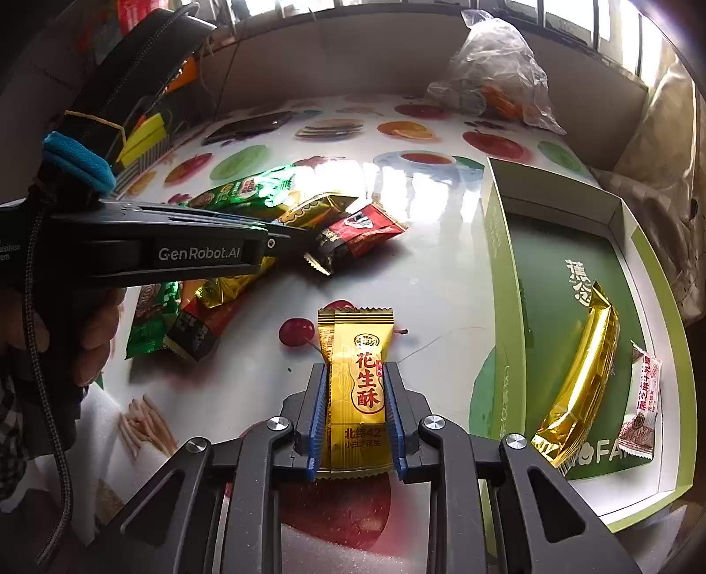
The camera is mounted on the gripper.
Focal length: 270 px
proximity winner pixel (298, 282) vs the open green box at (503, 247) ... the open green box at (503, 247)
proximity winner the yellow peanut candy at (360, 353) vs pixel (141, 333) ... the yellow peanut candy at (360, 353)
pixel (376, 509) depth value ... 9.3 cm
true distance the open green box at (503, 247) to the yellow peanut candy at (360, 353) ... 9.7 cm
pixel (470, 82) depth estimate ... 30.2 cm
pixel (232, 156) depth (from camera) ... 31.2 cm
